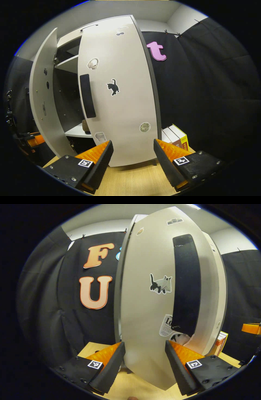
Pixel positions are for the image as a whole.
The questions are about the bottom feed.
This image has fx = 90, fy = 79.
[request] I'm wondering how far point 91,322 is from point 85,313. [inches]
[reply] 4.2 in
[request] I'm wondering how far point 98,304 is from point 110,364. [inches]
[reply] 25.3 in
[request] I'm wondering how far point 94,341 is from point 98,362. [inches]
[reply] 31.6 in
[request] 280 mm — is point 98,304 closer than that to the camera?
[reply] Nope
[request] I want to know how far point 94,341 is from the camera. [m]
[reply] 0.709 m
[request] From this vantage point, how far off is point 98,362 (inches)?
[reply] 2.8 in
